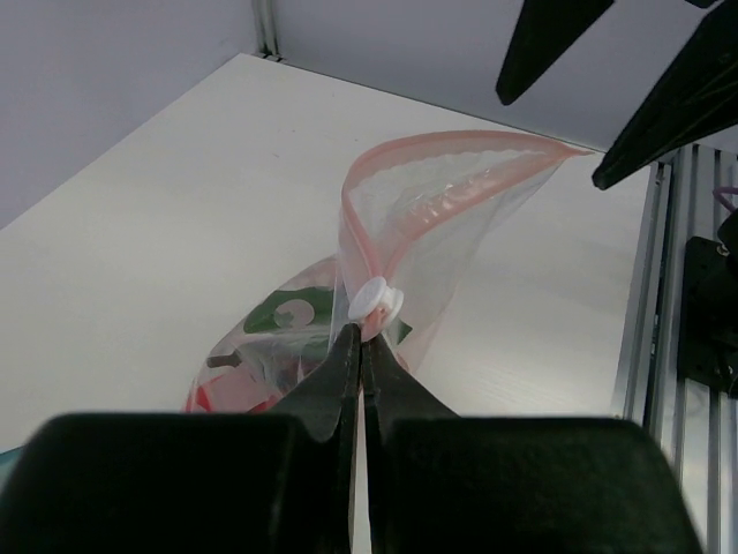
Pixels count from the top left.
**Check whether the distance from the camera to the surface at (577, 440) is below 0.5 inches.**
no

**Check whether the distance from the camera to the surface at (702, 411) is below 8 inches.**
no

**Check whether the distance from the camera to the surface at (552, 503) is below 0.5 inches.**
no

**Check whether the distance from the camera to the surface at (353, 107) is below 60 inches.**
yes

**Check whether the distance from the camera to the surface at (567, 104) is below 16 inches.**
no

